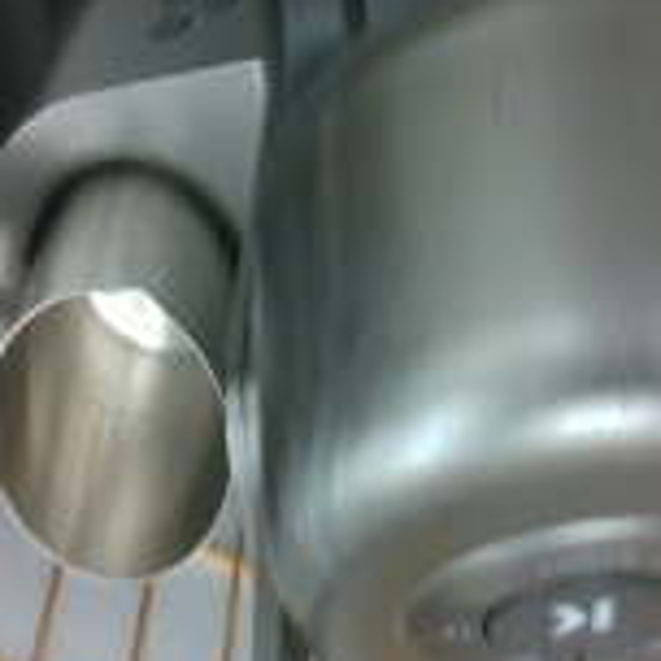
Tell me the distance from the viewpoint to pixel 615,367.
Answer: approximately 0.142 m
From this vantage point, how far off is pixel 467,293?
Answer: approximately 0.149 m
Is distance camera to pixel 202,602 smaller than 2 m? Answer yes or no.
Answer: yes
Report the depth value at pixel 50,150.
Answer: approximately 0.405 m
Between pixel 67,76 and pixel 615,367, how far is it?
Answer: approximately 0.309 m
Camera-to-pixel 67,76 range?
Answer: approximately 0.410 m
